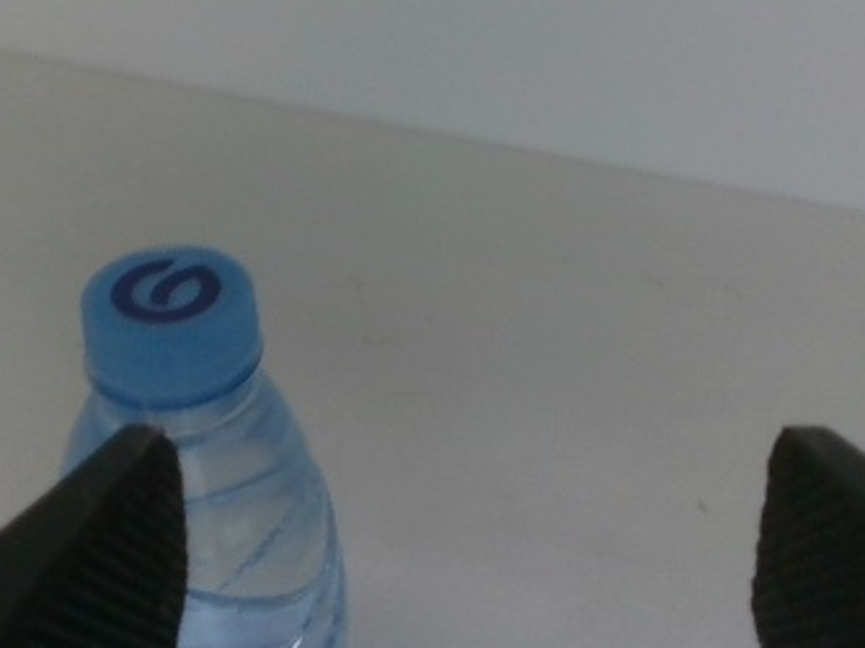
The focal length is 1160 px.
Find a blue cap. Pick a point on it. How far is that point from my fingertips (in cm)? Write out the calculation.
Where the fingertips would meet: at (473, 515), depth ≈ 11.9 cm
Blue cap: at (169, 305), depth ≈ 21.4 cm
Forward = object depth − fingertip depth = 21.4 − 11.9 = 9.5 cm
Right of the fingertips ≈ -5.0 cm
Down from the fingertips ≈ -1.3 cm
Distance = √(forward² + right² + down²) = √(9.5² + (-5.0)² + (-1.3)²) = 10.8 cm
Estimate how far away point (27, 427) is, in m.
0.40
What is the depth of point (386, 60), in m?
0.58
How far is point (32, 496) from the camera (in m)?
0.38
